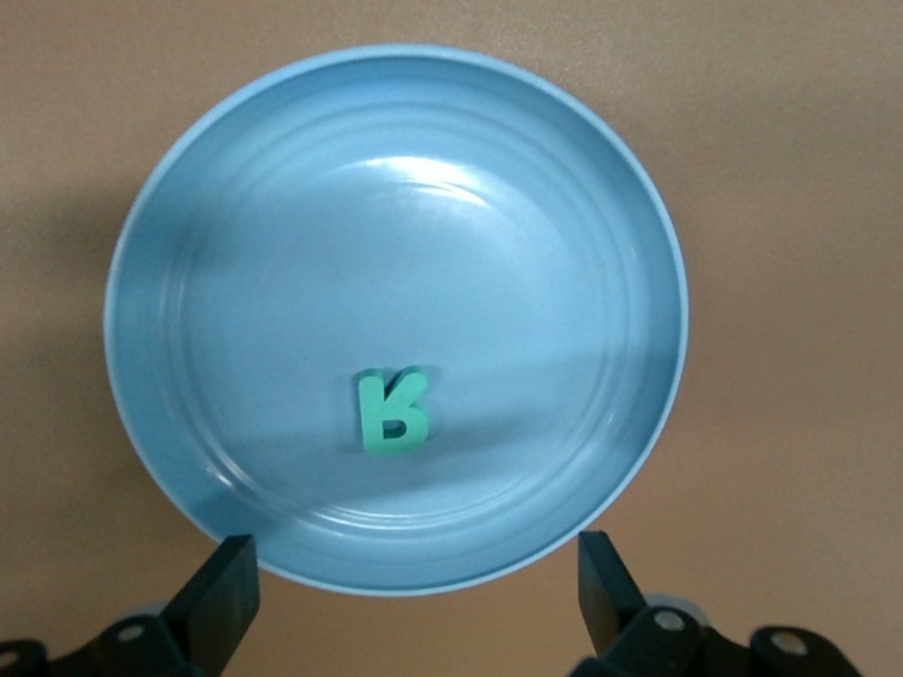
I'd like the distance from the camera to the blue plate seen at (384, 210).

About 0.188 m.

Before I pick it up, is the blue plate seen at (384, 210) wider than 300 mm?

No.

